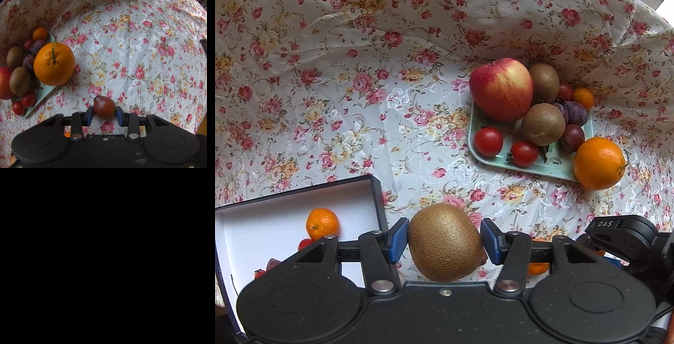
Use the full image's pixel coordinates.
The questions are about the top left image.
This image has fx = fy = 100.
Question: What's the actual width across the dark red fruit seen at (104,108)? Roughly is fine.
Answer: 0.03 metres

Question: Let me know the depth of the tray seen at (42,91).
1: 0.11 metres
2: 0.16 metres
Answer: 2: 0.16 metres

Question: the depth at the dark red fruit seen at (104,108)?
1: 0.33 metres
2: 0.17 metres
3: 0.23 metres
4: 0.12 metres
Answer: 4: 0.12 metres

